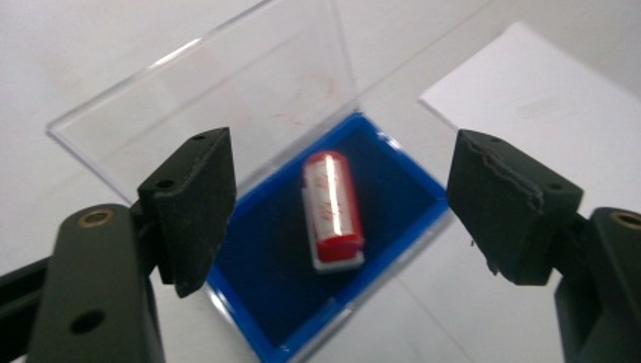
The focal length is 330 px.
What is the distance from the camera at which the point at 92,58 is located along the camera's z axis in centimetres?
25.6

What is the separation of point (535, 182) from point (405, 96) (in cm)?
16.9

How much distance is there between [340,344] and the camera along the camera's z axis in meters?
0.170

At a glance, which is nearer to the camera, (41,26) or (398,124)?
(398,124)

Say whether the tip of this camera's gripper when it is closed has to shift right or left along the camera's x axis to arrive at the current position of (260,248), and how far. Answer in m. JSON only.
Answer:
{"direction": "left", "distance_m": 0.037}

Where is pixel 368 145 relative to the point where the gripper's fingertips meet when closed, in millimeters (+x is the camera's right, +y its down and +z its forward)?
(24, -17, 94)

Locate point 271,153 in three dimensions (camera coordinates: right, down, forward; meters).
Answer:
(-0.033, -0.019, 0.217)

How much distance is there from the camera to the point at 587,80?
0.232m

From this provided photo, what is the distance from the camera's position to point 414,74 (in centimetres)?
24.2

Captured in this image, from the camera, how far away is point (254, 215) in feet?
0.605

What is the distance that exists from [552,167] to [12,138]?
1.188 ft

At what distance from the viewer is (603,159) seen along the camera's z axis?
0.208m

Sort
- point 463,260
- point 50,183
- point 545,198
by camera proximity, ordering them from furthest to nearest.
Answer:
point 50,183
point 463,260
point 545,198

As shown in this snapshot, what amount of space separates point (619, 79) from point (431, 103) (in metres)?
0.138

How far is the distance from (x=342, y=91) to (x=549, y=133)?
0.466 feet

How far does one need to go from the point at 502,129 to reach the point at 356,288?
0.147 m

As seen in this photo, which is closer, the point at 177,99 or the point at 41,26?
the point at 177,99

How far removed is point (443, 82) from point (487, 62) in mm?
39

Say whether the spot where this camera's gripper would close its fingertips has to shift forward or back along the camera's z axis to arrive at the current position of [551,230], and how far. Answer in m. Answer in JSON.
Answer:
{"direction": "back", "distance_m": 0.032}

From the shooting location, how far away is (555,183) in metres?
0.076

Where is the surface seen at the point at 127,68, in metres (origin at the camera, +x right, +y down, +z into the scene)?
(-0.148, -0.087, 0.250)

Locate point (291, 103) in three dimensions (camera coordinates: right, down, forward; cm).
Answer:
(-2.1, -5.5, 23.3)

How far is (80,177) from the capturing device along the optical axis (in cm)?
21.2

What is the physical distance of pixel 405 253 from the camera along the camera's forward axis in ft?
0.573

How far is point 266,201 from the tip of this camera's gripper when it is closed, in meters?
0.089

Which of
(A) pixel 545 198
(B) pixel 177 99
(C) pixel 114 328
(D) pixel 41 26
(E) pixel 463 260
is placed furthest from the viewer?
(D) pixel 41 26

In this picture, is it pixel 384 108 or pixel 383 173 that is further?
pixel 384 108
